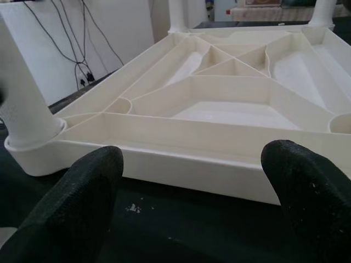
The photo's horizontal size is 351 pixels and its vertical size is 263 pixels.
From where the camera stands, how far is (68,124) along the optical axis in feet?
0.727

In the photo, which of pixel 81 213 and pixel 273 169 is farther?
pixel 273 169

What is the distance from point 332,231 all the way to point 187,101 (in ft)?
0.754

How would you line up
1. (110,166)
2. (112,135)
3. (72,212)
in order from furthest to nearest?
(112,135), (110,166), (72,212)

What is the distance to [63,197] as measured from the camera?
2.41 inches

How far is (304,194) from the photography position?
0.072 m

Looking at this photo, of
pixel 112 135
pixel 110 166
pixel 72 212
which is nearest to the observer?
pixel 72 212

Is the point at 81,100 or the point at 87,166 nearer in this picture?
the point at 87,166

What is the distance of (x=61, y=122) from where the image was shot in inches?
8.68

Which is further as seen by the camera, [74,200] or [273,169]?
[273,169]

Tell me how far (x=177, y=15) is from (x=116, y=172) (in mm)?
540

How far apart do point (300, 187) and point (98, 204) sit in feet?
0.218

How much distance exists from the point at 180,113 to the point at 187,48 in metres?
0.284

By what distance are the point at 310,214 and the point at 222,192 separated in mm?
87

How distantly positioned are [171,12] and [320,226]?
0.571 m

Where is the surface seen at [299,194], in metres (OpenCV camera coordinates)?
(0.040, 0.022, 0.074)

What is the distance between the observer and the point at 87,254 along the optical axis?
0.066 meters

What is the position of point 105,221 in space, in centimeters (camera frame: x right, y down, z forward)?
(-2.5, 3.2, 7.7)

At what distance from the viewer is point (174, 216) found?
159 mm

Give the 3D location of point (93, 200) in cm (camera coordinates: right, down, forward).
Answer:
(-2.7, 2.2, 6.9)

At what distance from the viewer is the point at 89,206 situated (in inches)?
2.65

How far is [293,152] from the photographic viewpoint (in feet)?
0.266

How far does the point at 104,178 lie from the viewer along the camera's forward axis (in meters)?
0.078
